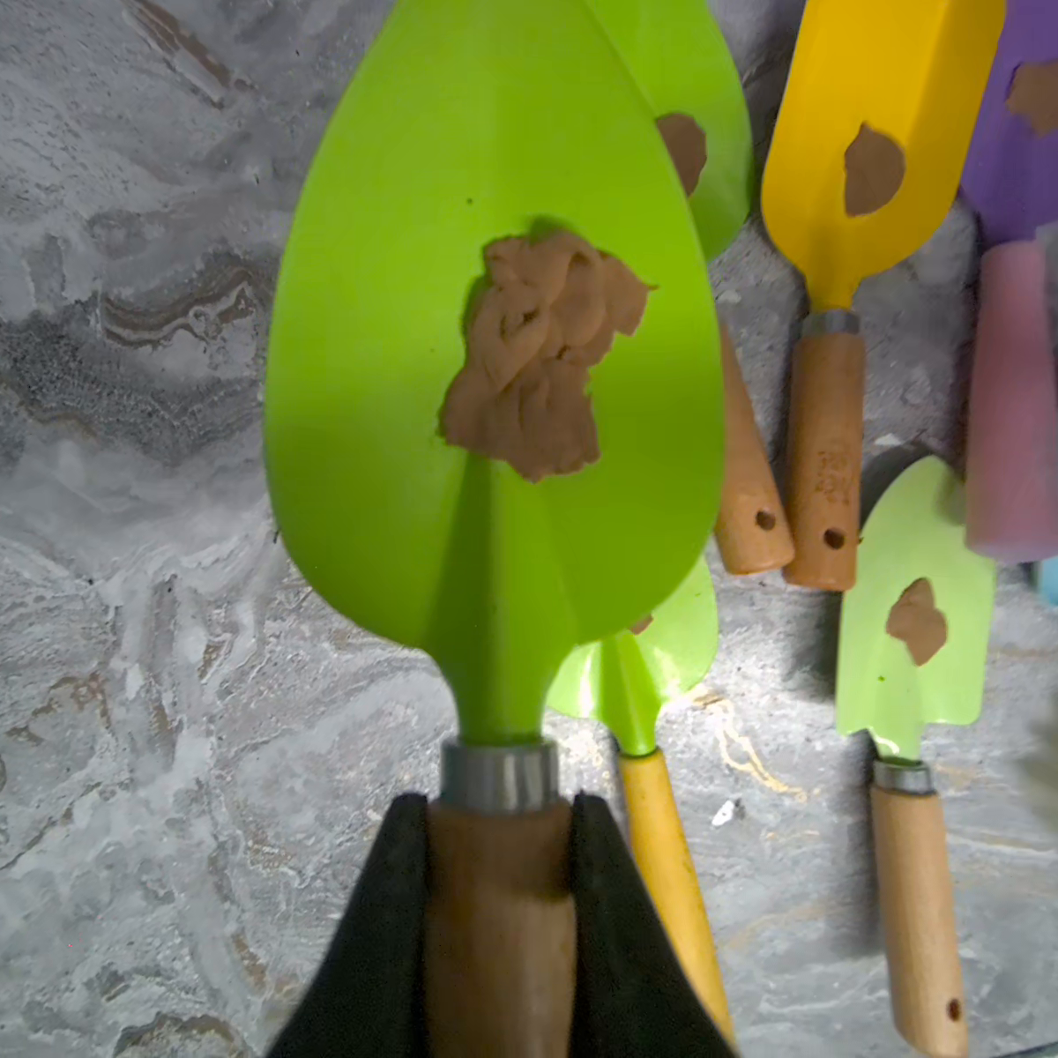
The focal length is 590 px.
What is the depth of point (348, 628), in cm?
21.5
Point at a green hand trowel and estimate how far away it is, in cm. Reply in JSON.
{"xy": [491, 134], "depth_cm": 8.8}
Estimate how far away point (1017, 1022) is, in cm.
24.2
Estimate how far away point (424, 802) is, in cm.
9.2
